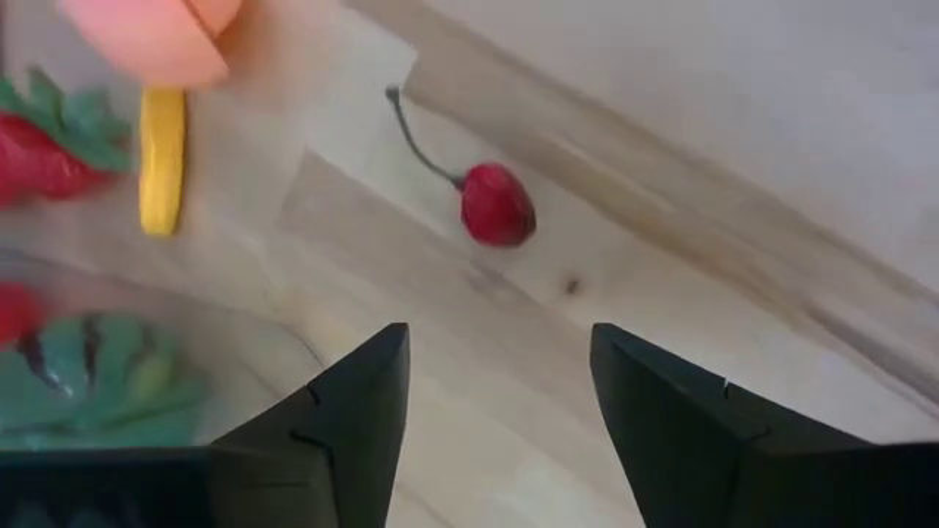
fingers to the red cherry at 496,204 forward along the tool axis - 2.8 cm
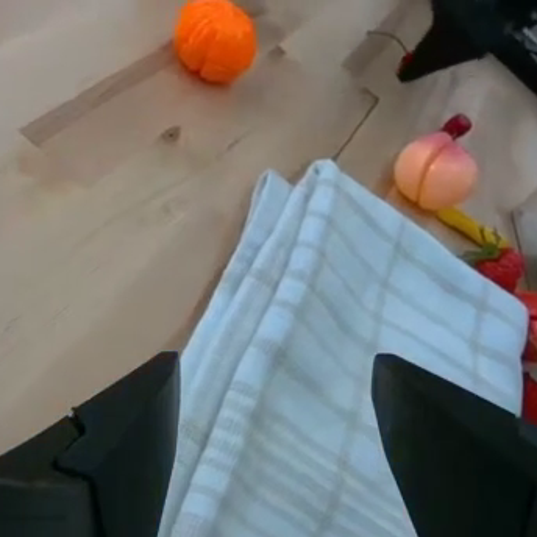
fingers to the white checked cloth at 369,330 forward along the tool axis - 13.0 cm
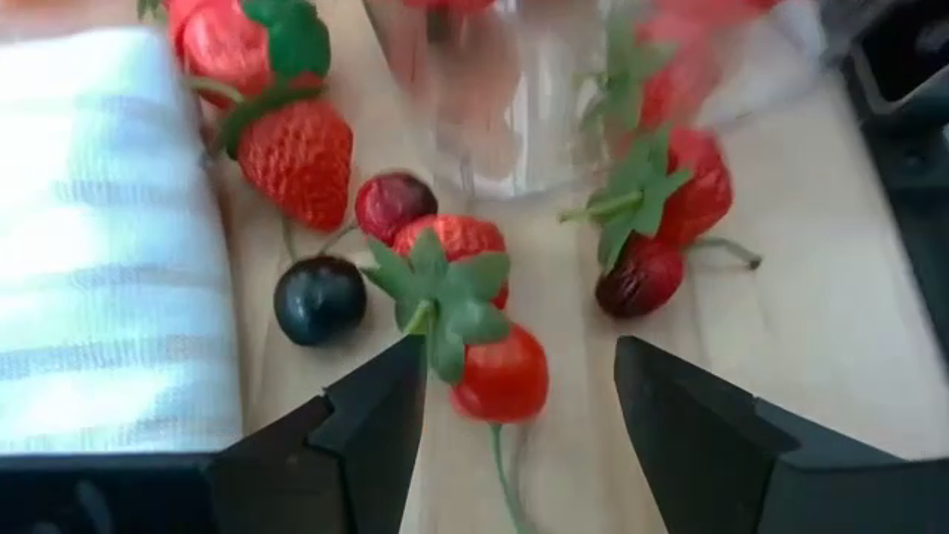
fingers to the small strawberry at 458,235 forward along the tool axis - 1.5 cm
